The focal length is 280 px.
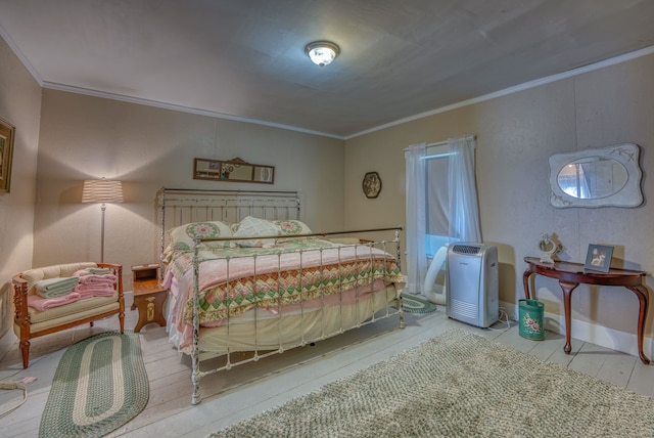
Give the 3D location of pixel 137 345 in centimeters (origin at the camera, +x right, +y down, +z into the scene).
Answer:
(-181, 121, 270)

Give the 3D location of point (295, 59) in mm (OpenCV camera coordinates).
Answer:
(-290, -1480, 2633)

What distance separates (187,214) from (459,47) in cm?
377

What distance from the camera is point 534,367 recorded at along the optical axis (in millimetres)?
2303

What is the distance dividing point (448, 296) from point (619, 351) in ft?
4.88

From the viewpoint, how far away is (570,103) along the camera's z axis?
2887mm

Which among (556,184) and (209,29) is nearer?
(209,29)

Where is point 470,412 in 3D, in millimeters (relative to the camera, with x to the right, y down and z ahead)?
(909, 1227, 1791)

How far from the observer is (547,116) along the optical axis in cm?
303

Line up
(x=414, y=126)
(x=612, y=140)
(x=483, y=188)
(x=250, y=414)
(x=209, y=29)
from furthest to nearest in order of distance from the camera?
1. (x=414, y=126)
2. (x=483, y=188)
3. (x=612, y=140)
4. (x=209, y=29)
5. (x=250, y=414)

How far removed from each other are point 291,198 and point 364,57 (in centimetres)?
278

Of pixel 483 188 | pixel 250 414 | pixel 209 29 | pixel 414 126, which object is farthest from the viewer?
pixel 414 126

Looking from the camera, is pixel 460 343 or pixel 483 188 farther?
pixel 483 188

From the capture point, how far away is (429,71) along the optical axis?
2.86 m

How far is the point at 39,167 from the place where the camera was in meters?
3.12

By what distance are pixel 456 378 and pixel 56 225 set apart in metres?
4.35

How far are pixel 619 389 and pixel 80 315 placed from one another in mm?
4384

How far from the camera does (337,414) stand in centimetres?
178

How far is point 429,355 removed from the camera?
2.49 meters

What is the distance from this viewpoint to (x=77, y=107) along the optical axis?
10.8ft

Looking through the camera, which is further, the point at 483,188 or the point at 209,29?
the point at 483,188

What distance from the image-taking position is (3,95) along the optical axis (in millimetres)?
2373

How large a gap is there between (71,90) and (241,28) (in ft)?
8.32
